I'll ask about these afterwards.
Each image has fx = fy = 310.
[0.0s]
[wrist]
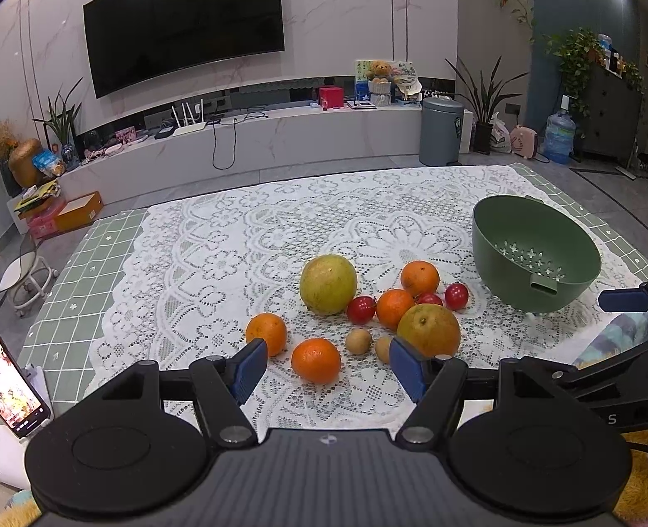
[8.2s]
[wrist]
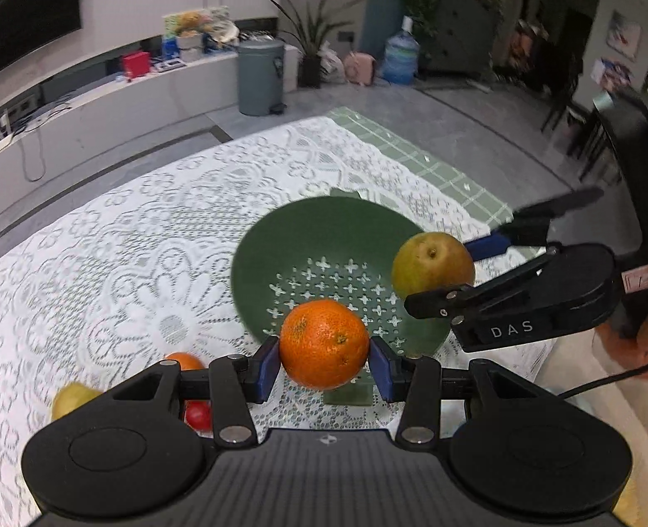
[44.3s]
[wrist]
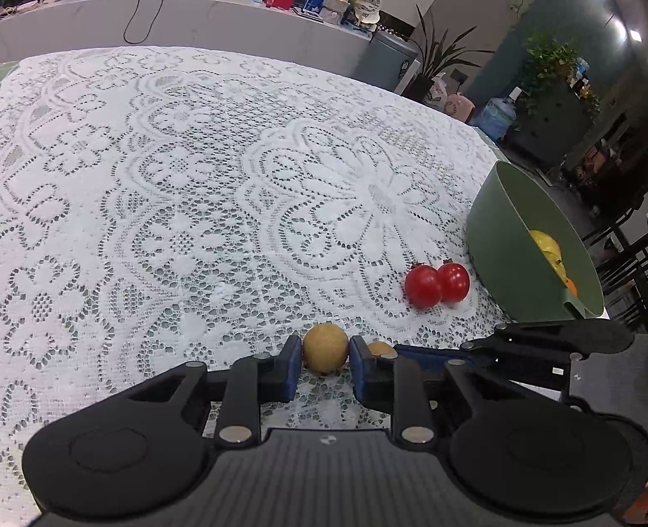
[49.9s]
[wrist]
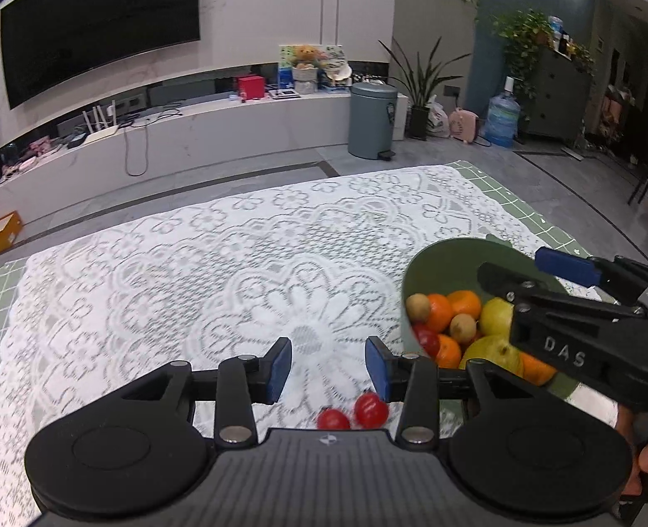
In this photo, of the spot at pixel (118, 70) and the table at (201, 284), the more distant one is the spot at pixel (118, 70).
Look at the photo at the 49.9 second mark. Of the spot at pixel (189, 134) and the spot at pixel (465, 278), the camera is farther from the spot at pixel (189, 134).
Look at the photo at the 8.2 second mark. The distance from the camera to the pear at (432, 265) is 0.193 m.
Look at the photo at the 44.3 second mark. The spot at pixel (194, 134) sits 0.239 m from the camera.
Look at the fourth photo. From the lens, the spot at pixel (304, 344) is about 0.306 m away.
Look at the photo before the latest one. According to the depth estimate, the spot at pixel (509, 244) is 0.227 m from the camera.
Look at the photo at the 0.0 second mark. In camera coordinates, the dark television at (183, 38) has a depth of 1.314 m.
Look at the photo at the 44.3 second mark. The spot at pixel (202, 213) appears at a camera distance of 0.197 m.
